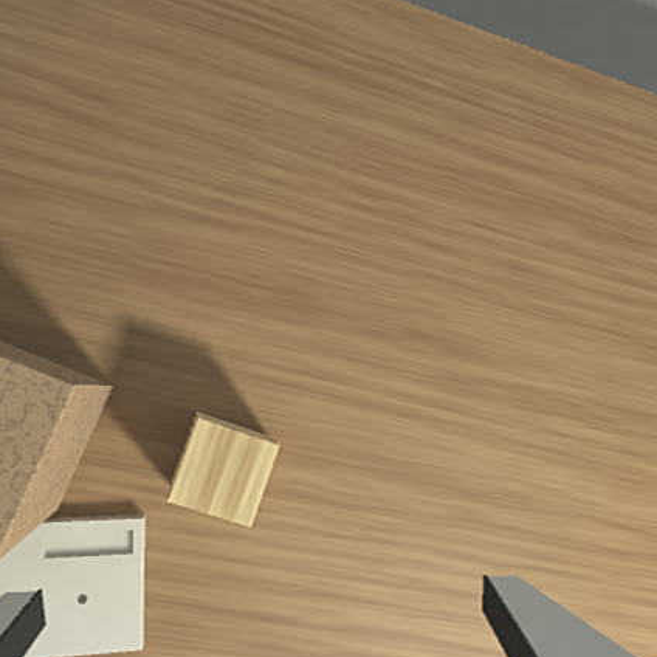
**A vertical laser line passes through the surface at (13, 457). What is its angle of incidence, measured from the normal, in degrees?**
0°

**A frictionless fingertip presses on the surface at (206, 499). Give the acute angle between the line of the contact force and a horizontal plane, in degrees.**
90°

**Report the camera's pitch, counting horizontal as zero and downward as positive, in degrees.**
75°

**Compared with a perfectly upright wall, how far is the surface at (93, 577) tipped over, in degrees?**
90°

